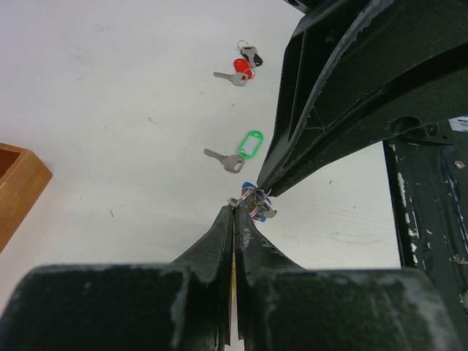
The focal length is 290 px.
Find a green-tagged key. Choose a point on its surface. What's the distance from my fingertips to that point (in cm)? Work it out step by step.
Where the fingertips would meet: at (233, 211), depth ≈ 14.9 cm
Green-tagged key: at (251, 144), depth ≈ 35.8 cm
Forward = object depth - fingertip depth = 35.8 - 14.9 = 20.9 cm
Right of the fingertips ≈ 1.8 cm
Down from the fingertips ≈ -5.7 cm
Total distance = √(forward² + right² + down²) = √(20.9² + 1.8² + (-5.7)²) = 21.7 cm
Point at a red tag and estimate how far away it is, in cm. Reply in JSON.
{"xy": [241, 63], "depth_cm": 43.7}
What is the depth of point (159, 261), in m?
0.277
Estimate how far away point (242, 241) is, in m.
0.095
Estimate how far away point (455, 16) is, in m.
0.058
